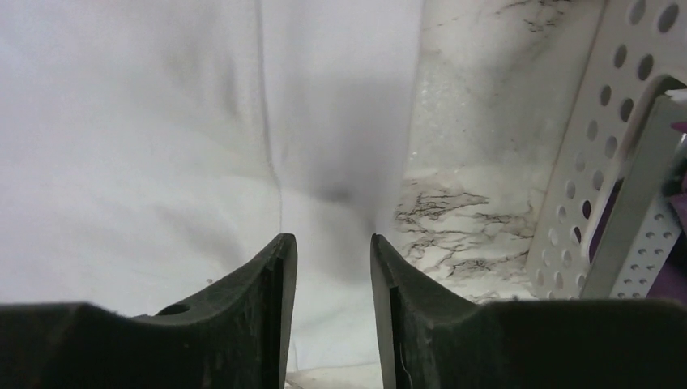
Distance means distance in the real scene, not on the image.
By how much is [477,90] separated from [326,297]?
15.6 cm

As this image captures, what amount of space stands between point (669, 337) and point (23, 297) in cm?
32.4

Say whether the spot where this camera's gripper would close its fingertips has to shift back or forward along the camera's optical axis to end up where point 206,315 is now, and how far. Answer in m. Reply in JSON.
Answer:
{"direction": "back", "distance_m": 0.084}

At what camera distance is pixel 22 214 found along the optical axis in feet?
0.643

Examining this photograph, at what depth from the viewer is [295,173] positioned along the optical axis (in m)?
0.182

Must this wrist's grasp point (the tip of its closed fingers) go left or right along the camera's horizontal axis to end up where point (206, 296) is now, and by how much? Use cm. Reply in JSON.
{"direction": "left", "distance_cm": 2.7}

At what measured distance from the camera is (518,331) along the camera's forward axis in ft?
0.104

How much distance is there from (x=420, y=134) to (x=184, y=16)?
0.115 m

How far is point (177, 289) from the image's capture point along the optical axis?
230 millimetres

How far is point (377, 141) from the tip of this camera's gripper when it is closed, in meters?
0.056

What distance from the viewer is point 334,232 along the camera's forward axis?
20.4 cm

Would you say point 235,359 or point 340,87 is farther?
point 340,87

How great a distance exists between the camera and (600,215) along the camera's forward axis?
0.451 ft

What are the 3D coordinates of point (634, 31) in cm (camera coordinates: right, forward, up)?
(10.1, 12.1, 5.8)

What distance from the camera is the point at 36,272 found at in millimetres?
221

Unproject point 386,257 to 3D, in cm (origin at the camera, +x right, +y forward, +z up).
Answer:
(1.3, 11.0, -1.9)

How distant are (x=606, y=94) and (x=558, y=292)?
96 millimetres

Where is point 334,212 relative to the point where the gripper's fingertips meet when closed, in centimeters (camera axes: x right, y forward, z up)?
(-0.1, 4.7, 1.0)

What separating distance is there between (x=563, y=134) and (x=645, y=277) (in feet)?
0.278

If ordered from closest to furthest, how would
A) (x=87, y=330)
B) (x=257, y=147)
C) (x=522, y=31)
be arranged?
(x=87, y=330) < (x=522, y=31) < (x=257, y=147)

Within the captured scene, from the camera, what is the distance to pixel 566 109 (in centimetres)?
16.3

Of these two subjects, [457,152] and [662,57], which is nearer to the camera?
[662,57]

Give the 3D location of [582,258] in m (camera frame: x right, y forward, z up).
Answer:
(0.103, 0.151, -0.027)

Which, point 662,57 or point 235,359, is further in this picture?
point 662,57

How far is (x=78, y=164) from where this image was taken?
0.178 m

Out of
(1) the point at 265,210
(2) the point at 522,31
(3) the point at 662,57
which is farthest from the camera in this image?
(1) the point at 265,210

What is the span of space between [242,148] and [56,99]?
0.086 metres
